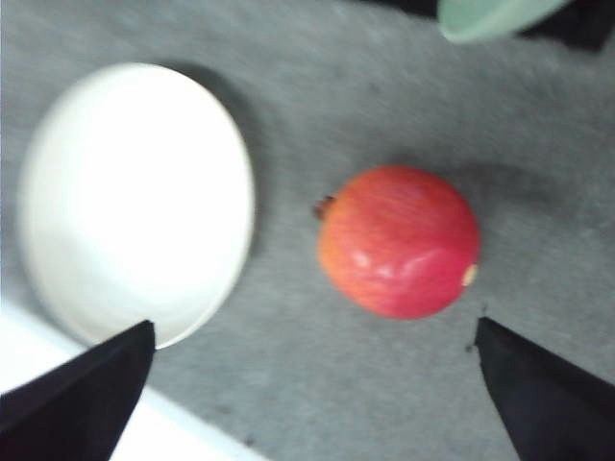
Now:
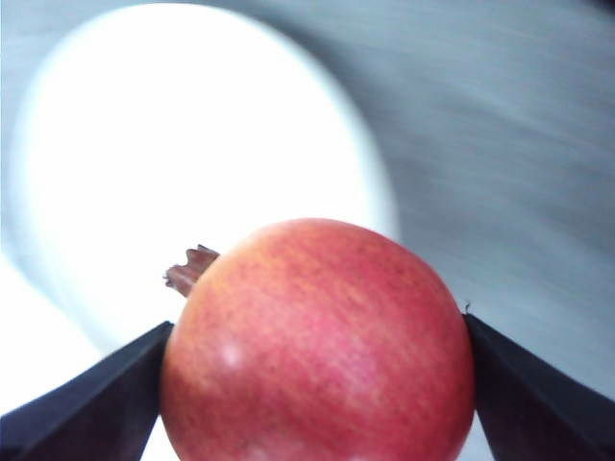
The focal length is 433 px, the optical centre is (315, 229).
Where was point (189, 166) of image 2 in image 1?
[138, 174]
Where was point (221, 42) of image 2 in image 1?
[140, 85]
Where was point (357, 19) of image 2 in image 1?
[219, 50]
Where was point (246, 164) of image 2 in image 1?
[173, 159]
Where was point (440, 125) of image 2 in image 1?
[281, 92]
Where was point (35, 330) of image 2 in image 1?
[47, 350]
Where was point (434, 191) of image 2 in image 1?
[290, 133]
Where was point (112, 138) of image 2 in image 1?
[86, 174]
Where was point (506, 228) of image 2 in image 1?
[337, 140]
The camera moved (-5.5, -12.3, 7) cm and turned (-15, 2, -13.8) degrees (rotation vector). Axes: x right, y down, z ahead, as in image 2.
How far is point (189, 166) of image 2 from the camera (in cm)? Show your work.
In image 1: (138, 174)
Lens distortion: small
Without the rotation = (138, 174) rotated by (15, -2, 13.8) degrees = (139, 3)
Disparity in y = 3 - 166 = -163 px
Pixels from centre = 3 - 229 = -226 px
Depth = (focal length · move down - pixels from centre · move ahead) / disparity = (433 · (-12.3) - (-226) · 7) / (-163) = (-5325.9 - (-1582)) / (-163) = -3743.9 / (-163) = 23.0 cm
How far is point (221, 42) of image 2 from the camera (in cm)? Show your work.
In image 1: (140, 85)
Lens distortion: small
Without the rotation = (140, 85) rotated by (15, -2, 13.8) degrees = (155, -108)
Disparity in y = -108 - 42 = -150 px
Pixels from centre = -108 - 229 = -337 px
Depth = (focal length · move down - pixels from centre · move ahead) / disparity = (433 · (-12.3) - (-337) · 7) / (-150) = (-5325.9 - (-2359)) / (-150) = -2966.9 / (-150) = 19.8 cm
